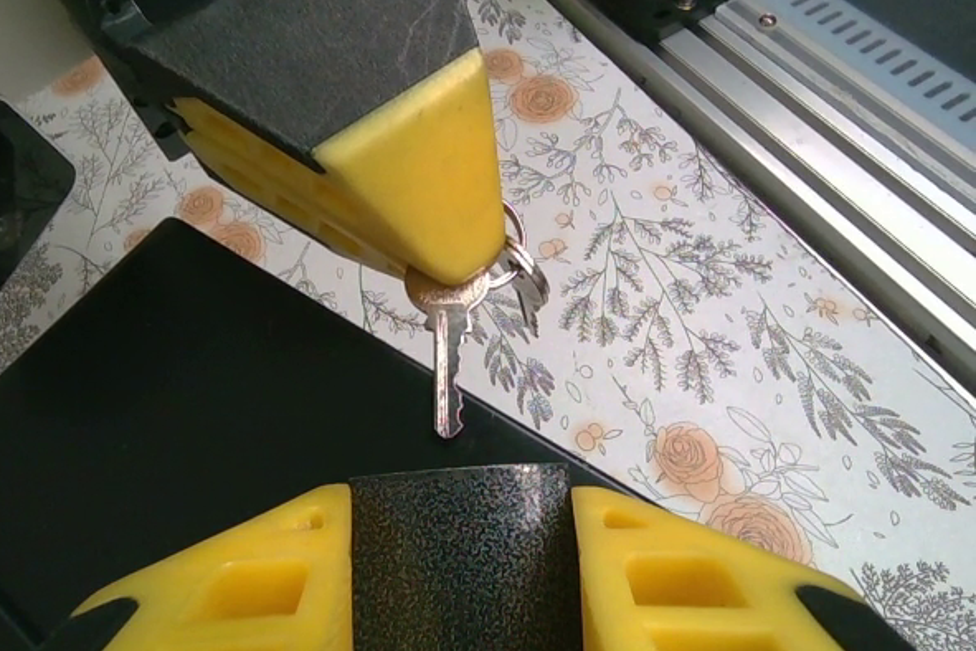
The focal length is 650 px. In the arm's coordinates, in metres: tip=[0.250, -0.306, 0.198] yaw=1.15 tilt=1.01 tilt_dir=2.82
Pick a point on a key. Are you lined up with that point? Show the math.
Key: at (448, 375)
Where the gripper would land if lowered vertically: (465, 520)
Error right in the image: about -0.002 m
Error up in the image: about 0.021 m
Image right, in the arm's axes = (cos(yaw), sin(yaw)) = (cos(1.15), sin(1.15)) = (0.408, 0.913)
Image up, in the arm's axes = (-sin(yaw), cos(yaw)) = (-0.913, 0.408)
Move = error right * image right + error up * image up = -0.002 * (0.408, 0.913) + 0.021 * (-0.913, 0.408) = (-0.020, 0.007) m
Goal = tip + move = (0.250, -0.306) + (-0.020, 0.007) = (0.230, -0.299) m
Distance to move = sqrt((-0.020)^2 + 0.007^2) = 0.021 m
Lined up (within 0.02 m)? 0.021 >= 0.02, so no
